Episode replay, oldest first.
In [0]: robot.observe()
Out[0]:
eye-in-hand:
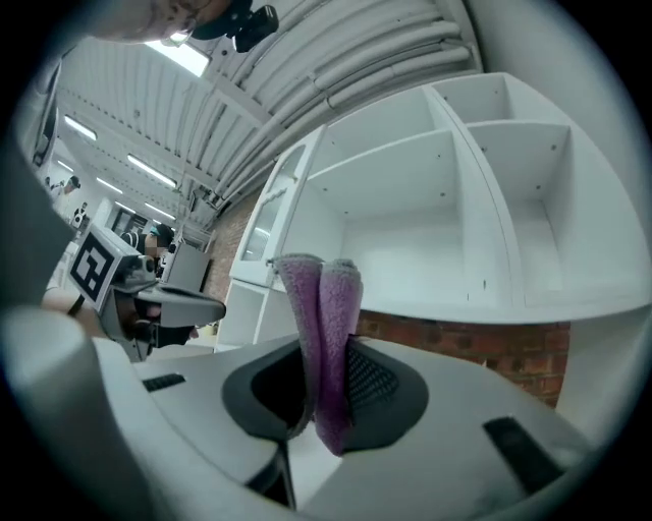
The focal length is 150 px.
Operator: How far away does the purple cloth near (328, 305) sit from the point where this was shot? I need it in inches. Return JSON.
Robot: {"value_in": 3.7}
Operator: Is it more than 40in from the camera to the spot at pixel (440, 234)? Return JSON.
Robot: {"value": false}
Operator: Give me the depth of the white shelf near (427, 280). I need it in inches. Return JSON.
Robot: {"value_in": 14.1}
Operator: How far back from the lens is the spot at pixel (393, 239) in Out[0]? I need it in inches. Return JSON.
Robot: {"value_in": 18.0}
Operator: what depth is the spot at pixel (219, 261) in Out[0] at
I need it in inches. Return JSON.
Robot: {"value_in": 73.3}
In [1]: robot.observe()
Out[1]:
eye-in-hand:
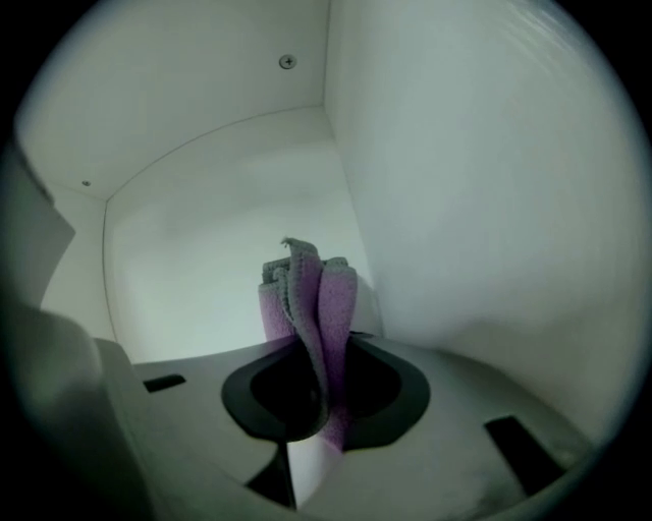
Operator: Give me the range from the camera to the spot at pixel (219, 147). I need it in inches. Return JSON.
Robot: {"value_in": 4.8}
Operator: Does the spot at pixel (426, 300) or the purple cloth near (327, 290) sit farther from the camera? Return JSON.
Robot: {"value": "purple cloth near (327, 290)"}
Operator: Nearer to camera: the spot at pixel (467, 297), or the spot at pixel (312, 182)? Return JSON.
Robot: {"value": "spot at pixel (467, 297)"}
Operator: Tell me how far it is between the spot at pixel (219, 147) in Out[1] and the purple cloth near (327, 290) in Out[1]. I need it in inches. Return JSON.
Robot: {"value_in": 7.2}
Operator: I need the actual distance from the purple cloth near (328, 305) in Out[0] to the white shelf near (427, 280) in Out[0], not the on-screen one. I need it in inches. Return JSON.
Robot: {"value_in": 14.7}
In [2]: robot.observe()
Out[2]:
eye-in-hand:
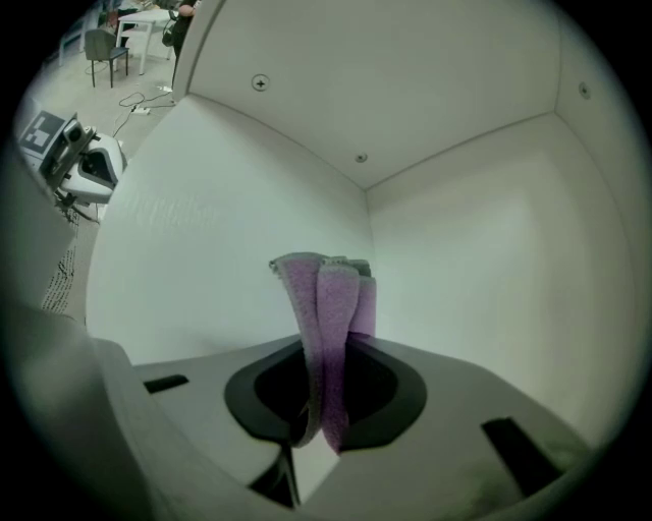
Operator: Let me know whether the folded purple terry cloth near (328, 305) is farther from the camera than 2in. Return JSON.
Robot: {"value": true}
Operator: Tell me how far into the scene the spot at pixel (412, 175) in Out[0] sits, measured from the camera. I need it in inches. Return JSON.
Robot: {"value_in": 12.8}
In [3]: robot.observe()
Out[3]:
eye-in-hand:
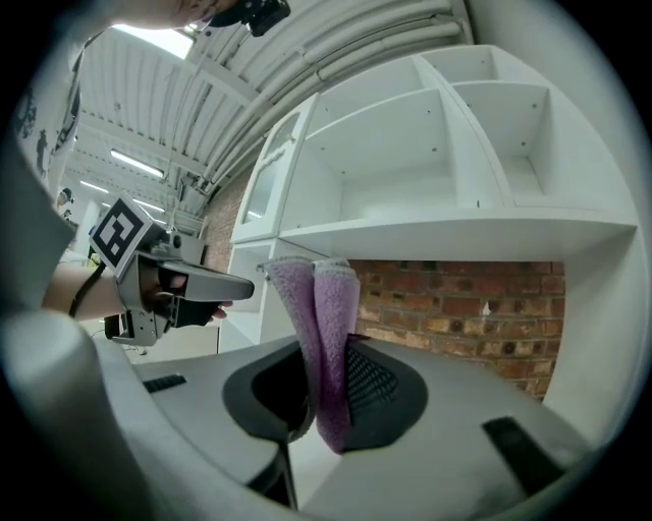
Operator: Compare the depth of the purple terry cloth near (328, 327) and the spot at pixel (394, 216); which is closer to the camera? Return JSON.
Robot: {"value": "purple terry cloth near (328, 327)"}
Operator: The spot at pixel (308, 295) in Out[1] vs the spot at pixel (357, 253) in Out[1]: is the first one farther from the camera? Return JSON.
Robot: {"value": false}
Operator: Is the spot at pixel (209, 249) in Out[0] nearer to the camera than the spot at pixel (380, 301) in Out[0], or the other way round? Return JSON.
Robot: {"value": "spot at pixel (380, 301) in Out[0]"}
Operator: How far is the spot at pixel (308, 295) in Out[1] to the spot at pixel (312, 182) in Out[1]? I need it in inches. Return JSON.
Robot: {"value_in": 3.9}
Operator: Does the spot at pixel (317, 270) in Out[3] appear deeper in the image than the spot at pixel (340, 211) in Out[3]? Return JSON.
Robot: {"value": false}
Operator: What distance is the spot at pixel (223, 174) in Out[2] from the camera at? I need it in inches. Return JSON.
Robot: {"value_in": 3.5}
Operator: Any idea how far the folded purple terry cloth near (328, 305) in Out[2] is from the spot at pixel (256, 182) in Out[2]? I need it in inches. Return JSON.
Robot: {"value_in": 4.2}
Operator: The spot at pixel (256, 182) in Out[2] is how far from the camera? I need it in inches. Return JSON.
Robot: {"value_in": 4.2}
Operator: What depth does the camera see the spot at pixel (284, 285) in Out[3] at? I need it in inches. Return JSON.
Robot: {"value_in": 3.5}
